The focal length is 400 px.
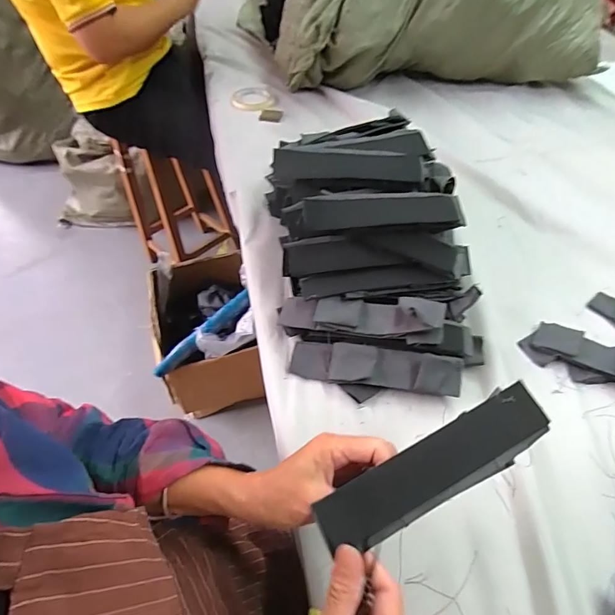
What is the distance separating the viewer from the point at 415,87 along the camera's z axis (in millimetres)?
964

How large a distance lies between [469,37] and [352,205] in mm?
683

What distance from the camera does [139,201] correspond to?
5.102ft

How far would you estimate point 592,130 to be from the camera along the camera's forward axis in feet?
2.815

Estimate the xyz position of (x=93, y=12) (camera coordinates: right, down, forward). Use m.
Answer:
(-0.419, -0.582, 0.897)

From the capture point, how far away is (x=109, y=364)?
58.09 inches

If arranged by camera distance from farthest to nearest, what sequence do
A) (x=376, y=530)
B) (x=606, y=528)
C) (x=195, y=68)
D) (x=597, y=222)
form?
(x=195, y=68)
(x=597, y=222)
(x=606, y=528)
(x=376, y=530)

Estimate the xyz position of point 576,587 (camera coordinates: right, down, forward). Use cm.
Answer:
(24.2, 25.1, 32.2)

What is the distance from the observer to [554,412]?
0.429m

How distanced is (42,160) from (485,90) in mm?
2182

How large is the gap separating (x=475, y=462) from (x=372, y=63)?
2.930 feet

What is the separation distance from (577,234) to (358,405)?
1.642 feet

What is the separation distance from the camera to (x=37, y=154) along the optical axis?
222.8 cm

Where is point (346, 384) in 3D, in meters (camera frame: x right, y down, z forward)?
(0.047, 0.090, 0.458)

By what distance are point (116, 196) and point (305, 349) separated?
1.513 m

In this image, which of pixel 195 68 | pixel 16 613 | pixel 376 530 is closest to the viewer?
pixel 16 613

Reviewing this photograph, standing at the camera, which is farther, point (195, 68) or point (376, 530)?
point (195, 68)

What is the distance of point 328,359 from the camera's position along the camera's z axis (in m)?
0.476

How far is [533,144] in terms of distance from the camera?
2.625ft

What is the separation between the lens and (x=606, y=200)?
0.697 metres

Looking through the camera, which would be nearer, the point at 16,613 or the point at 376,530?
the point at 16,613

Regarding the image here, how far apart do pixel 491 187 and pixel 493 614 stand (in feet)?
2.072

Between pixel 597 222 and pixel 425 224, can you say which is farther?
pixel 597 222
